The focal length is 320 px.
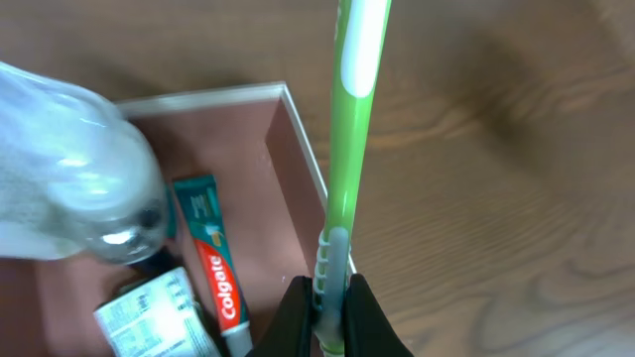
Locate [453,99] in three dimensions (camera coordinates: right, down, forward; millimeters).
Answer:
(169, -101, 406)

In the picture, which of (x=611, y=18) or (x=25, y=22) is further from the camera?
(x=611, y=18)

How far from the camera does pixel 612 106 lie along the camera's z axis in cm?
51.2

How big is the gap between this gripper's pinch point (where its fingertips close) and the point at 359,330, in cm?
3.4

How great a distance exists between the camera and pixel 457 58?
1.429 ft

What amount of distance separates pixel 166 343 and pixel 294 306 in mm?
181

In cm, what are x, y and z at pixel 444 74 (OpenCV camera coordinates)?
(16.1, -13.6, 41.6)

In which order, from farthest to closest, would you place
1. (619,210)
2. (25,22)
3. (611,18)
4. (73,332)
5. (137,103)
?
(611,18) > (619,210) > (25,22) > (73,332) > (137,103)

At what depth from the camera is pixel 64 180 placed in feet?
0.415

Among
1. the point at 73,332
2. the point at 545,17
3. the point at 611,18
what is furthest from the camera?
the point at 611,18

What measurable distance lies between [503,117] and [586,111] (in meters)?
0.176

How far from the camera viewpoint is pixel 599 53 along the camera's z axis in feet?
1.813

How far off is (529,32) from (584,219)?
30.3 cm

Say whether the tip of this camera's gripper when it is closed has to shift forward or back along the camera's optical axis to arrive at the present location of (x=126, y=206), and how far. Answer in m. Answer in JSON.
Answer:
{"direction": "forward", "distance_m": 0.055}

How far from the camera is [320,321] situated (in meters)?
0.078

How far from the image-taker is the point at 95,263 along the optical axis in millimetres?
236

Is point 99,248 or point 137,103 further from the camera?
point 137,103

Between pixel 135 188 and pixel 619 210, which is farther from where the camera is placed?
pixel 619 210

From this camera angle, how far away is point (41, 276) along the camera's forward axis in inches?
8.75

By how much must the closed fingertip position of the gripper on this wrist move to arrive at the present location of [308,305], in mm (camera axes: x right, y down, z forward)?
(-2, -3, -17)

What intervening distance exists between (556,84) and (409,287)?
40.9cm

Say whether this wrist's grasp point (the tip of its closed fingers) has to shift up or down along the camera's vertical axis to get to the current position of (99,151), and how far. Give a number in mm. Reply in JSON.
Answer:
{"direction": "up", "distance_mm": 44}

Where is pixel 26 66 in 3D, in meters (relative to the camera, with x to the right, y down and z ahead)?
(-0.244, -0.093, 0.266)

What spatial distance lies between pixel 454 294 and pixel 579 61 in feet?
1.553

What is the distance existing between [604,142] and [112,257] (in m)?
0.621

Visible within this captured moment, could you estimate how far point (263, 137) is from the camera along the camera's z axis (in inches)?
11.70

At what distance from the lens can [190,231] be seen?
0.260 m
